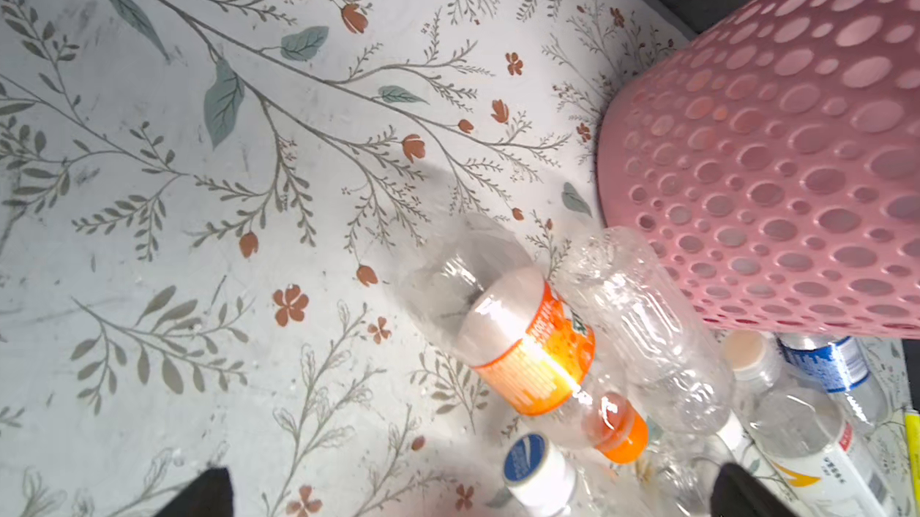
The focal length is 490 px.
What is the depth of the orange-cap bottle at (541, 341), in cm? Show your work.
True span ≈ 5.3 cm
Edge pixels: (491, 387), (575, 312)
Span in the image = √((575 - 491)² + (387 - 312)²) = 113 px
Depth = focal length × true span / span in the image = 490 × 5.3 / 113 = 23.0 cm
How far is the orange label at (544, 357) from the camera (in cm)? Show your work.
True span ≈ 5.1 cm
Edge pixels: (508, 402), (577, 317)
Span in the image = √((577 - 508)² + (402 - 317)²) = 109 px
Depth = focal length × true span / span in the image = 490 × 5.1 / 109 = 22.9 cm
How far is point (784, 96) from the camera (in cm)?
25.1
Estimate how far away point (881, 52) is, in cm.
21.7
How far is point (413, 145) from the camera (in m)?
0.28
